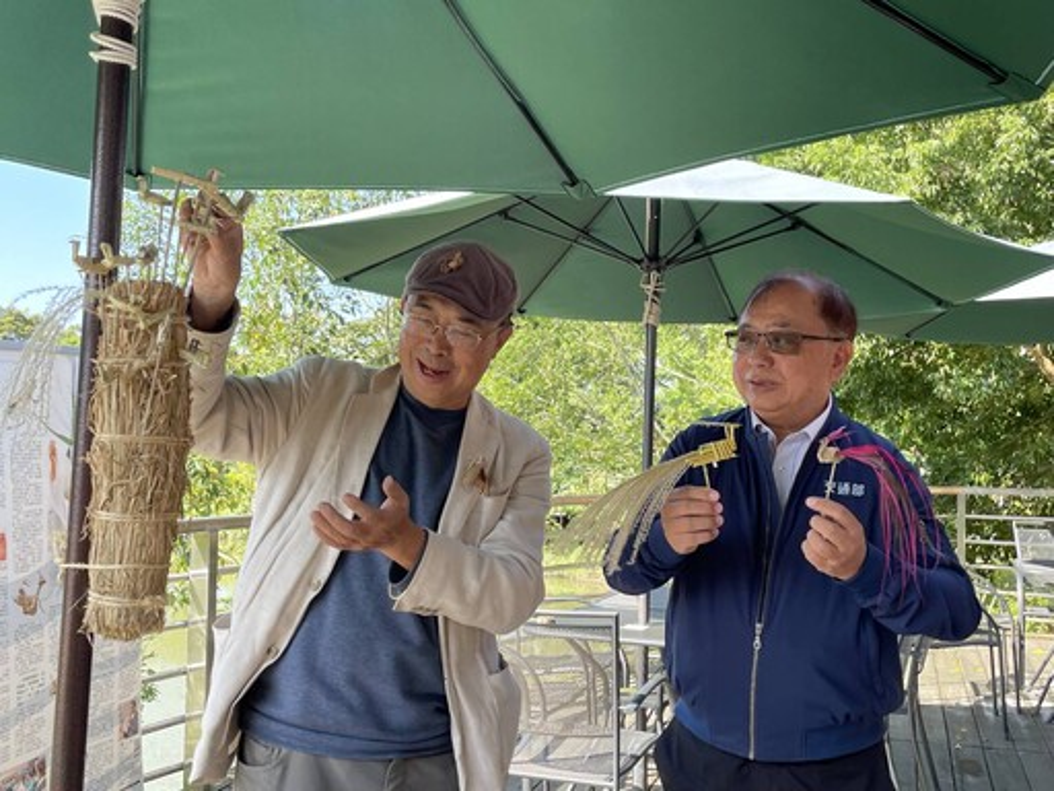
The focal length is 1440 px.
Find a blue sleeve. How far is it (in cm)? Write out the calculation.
Position in the image: (919, 581)
Endpoints: (894, 450), (937, 637)
Apparent span = √((937 − 894)² + (637 − 450)²) = 192 px
Physical span ≈ 32.4 cm
Distance = focal length × physical span / apparent span = 1440 × 32.4 / 192 = 243.0 cm
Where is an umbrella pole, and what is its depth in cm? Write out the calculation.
Position in the image: (649, 363)
Endpoints: (641, 676), (653, 198)
Apparent span = √((653 − 641)² + (676 − 198)²) = 478 px
Physical span ≈ 156.6 cm
Distance = focal length × physical span / apparent span = 1440 × 156.6 / 478 = 471.8 cm
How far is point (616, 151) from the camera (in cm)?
305.6
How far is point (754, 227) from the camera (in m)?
4.71
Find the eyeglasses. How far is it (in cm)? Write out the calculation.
Position in the image: (770, 340)
Endpoints: (725, 340), (847, 338)
Apparent span = √((847 − 725)² + (340 − 338)²) = 122 px
Physical span ≈ 21.6 cm
Distance = focal length × physical span / apparent span = 1440 × 21.6 / 122 = 255.0 cm
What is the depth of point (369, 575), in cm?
231.9
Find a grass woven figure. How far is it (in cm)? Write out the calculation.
Position in the image: (141, 419)
Endpoints: (116, 637), (169, 172)
Apparent span = √((169 − 116)² + (637 − 172)²) = 468 px
Physical span ≈ 62.1 cm
Distance = focal length × physical span / apparent span = 1440 × 62.1 / 468 = 191.1 cm
